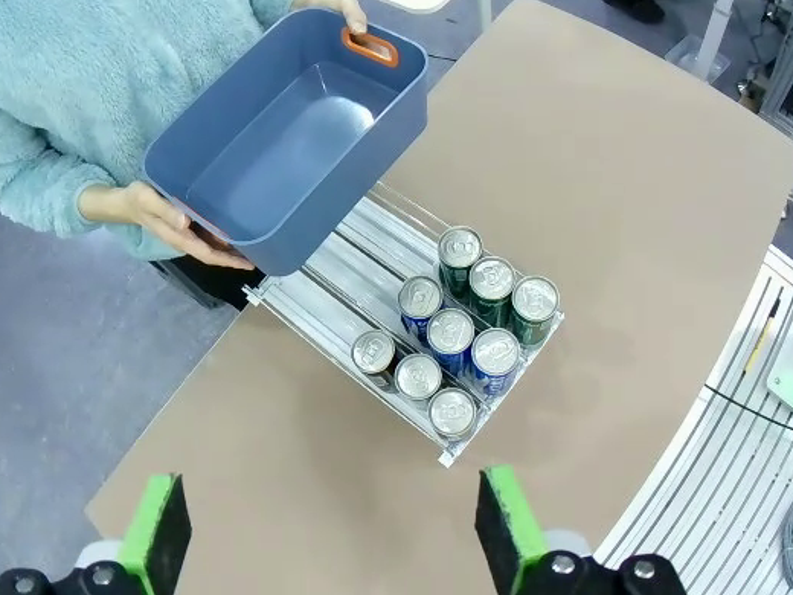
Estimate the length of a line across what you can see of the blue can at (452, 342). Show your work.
Physical span ~ 4.7 cm
Opposite edges: (427, 342), (471, 342)
Apparent span = 471 - 427 = 44 px
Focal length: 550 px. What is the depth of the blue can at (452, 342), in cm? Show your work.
Depth = focal length * physical span / apparent span = 550 * 4.7 / 44 = 58.8 cm
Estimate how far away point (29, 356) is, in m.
2.007
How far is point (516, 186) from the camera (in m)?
0.758
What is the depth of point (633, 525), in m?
0.688
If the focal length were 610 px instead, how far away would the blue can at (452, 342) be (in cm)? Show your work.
Depth = focal length * physical span / apparent span = 610 * 4.7 / 44 = 65.2 cm
